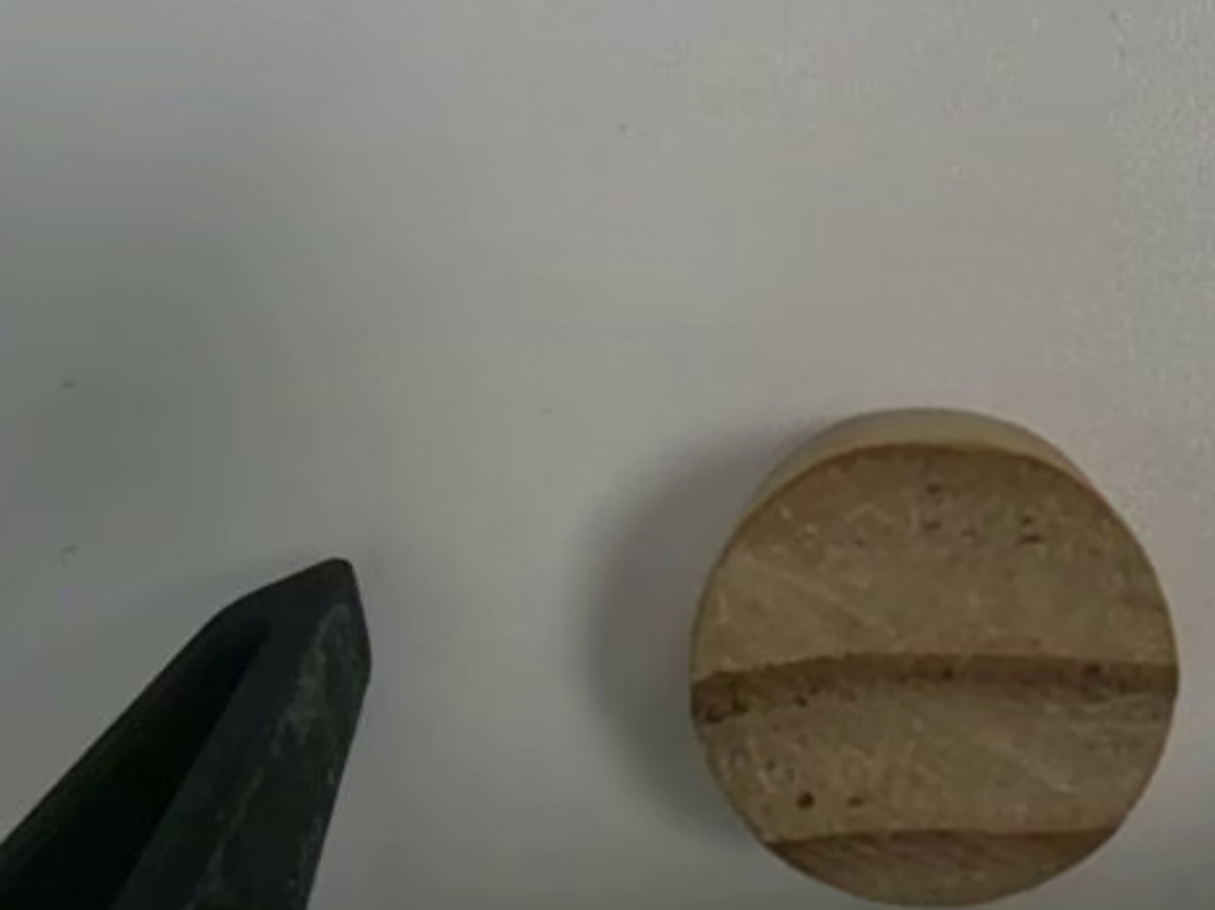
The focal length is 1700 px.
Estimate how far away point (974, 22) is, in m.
0.123
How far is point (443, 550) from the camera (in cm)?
13.2
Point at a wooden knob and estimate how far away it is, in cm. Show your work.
Position in the image: (932, 627)
Edges: (826, 883), (1046, 443)
Size in the image = sqrt((1046 - 826)**2 + (883 - 443)**2) = 492 px
Real size ~ 3.3 cm
Depth = focal length * real size / size in the image = 1700 * 3.3 / 492 = 11.4 cm
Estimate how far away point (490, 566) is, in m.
0.132
